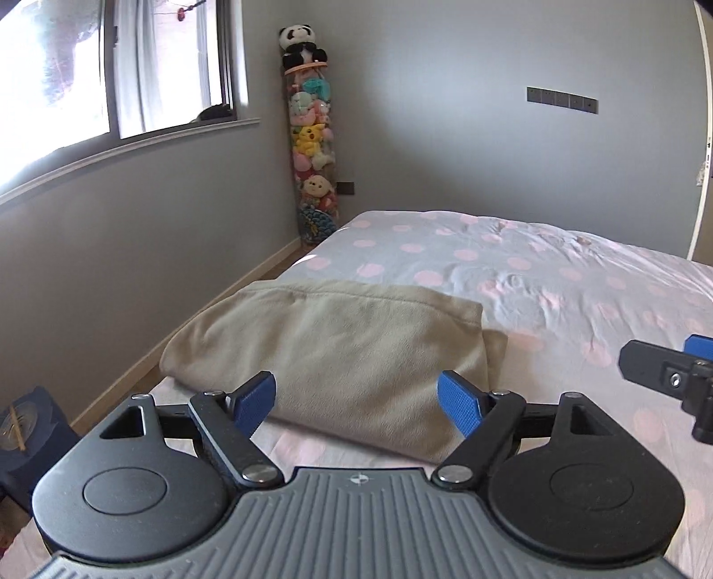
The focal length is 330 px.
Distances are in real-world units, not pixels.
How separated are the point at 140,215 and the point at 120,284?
28.6cm

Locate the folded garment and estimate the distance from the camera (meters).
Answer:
[330, 352], 0.478 meters

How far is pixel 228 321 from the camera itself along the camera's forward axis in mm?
550

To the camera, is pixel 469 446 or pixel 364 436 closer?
pixel 469 446

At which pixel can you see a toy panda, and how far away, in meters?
[301,45], 1.537 meters

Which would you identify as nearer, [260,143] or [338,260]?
[338,260]

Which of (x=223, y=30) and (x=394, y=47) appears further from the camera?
(x=394, y=47)

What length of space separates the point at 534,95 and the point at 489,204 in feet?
2.357

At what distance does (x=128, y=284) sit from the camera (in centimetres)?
109.8

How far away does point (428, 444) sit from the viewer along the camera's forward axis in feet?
1.265

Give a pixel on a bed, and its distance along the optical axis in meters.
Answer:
[557, 285], 0.717 meters

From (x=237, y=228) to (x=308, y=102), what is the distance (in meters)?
0.842

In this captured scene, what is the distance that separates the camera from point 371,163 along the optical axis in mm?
1967

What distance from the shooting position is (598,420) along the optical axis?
0.234 feet

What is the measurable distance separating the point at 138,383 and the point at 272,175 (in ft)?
4.384

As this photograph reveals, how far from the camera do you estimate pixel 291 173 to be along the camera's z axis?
197.4cm

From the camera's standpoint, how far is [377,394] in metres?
0.422

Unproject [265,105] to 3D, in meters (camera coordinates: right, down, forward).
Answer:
(-0.534, -1.090, 1.630)

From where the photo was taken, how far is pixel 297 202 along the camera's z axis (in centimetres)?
208.9

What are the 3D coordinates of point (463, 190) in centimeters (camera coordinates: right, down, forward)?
(62.0, -61.3, 181.9)
